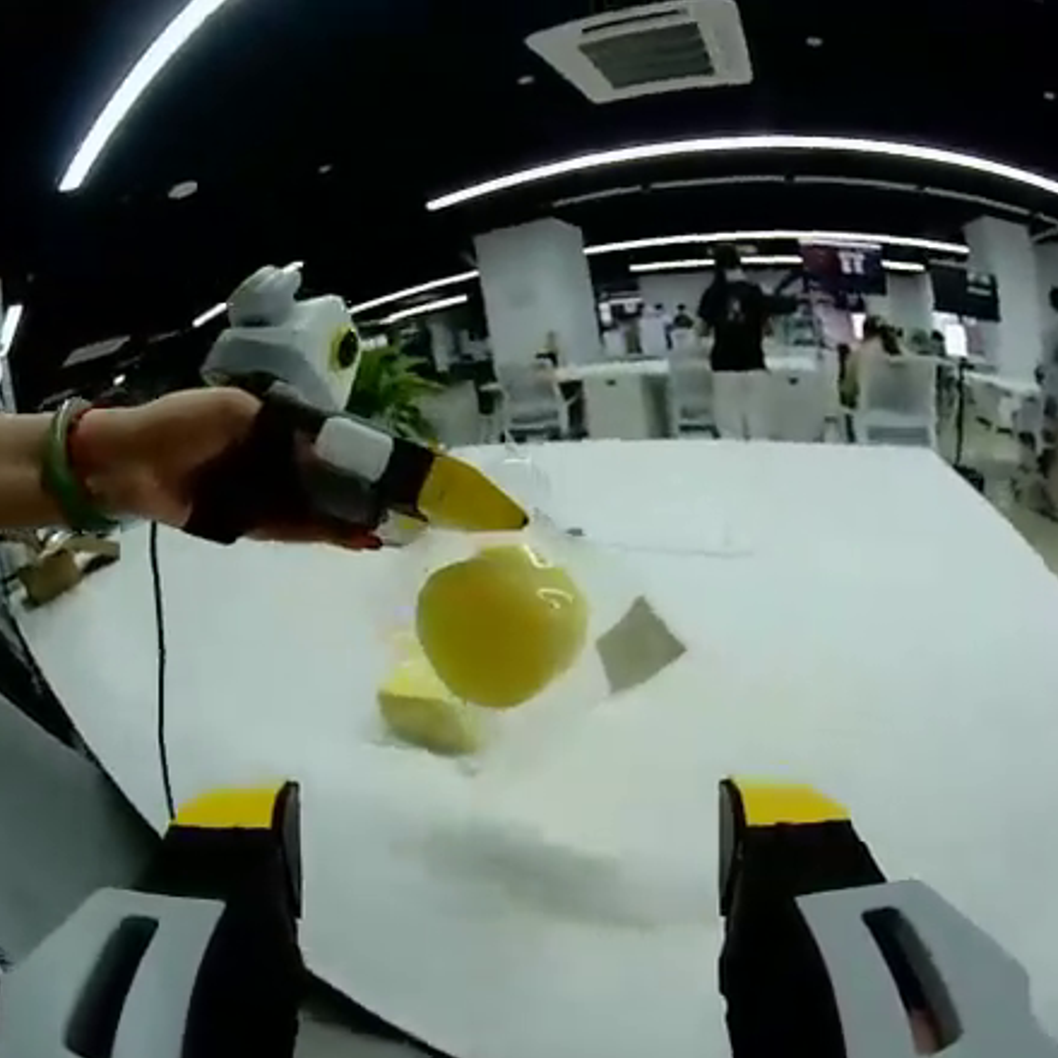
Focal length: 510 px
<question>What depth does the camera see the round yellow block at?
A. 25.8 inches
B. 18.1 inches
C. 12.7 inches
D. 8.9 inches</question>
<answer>D</answer>
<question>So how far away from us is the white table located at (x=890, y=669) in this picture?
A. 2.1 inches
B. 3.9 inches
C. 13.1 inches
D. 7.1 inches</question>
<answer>C</answer>
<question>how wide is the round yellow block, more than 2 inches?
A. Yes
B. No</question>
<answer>A</answer>
